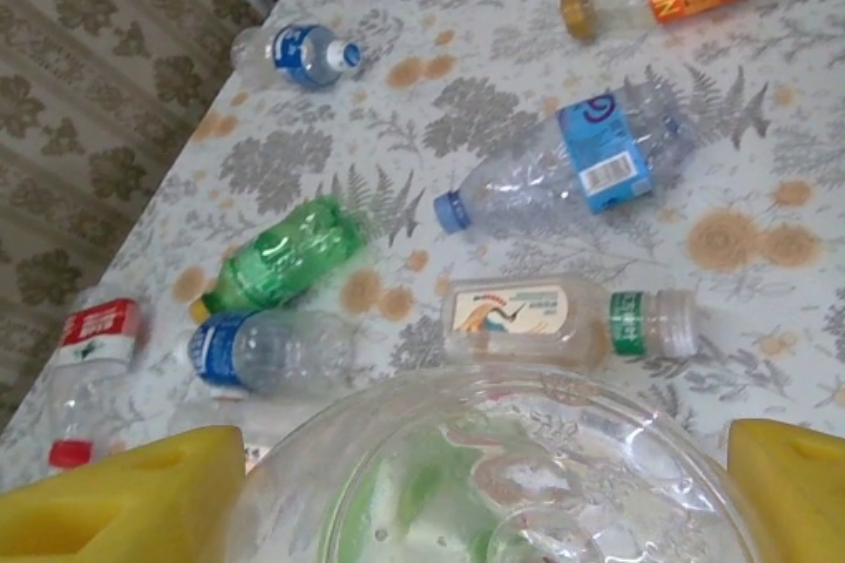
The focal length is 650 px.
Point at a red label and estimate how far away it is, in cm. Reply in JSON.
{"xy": [113, 318], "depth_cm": 61.8}
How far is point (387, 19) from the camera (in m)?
0.722
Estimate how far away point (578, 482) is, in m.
0.091
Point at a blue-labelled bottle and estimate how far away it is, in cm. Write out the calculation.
Location: (615, 145)
Opposite edges: (438, 219), (684, 119)
Size in pixels = sqrt((684 - 438)**2 + (219 - 119)**2) = 266 px
Actual size ~ 19.5 cm
Depth = focal length * actual size / size in pixels = 650 * 19.5 / 266 = 47.7 cm
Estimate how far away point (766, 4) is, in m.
0.516
